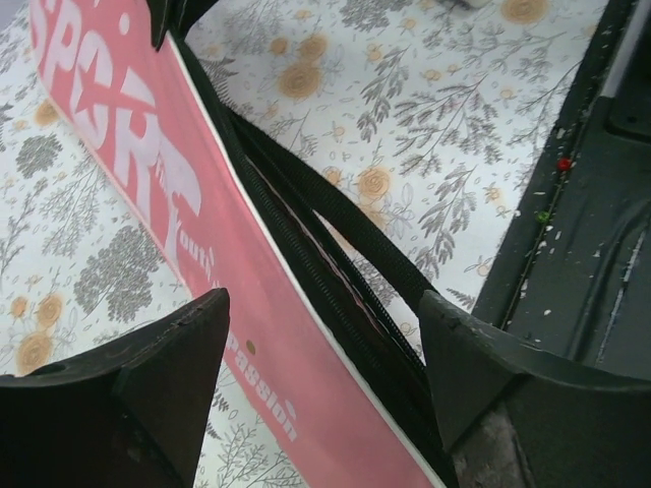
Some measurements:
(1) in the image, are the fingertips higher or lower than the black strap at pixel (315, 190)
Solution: lower
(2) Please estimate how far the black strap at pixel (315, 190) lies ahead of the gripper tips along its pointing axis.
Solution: about 8.1 cm
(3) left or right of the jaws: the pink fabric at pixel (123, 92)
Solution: left
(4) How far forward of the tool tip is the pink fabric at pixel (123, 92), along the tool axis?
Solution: about 22.6 cm
